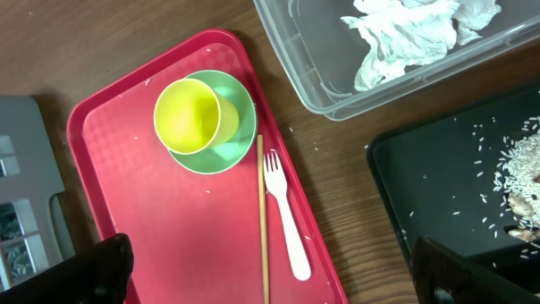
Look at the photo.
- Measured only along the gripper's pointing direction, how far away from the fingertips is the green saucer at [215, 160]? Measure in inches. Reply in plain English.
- The green saucer at [215, 160] is 9.0 inches ahead.
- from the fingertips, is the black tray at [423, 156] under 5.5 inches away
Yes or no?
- No
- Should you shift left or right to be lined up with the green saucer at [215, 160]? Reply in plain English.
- Left for the green saucer at [215, 160].
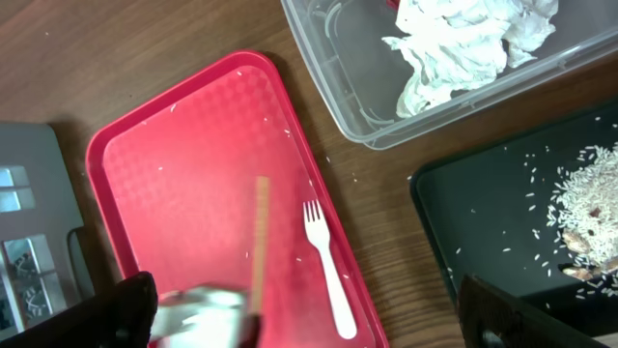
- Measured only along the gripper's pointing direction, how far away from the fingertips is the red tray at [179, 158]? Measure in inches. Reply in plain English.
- The red tray at [179, 158] is 11.9 inches ahead.
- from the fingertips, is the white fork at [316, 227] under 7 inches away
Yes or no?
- No
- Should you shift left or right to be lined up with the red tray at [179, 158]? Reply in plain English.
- Left for the red tray at [179, 158].
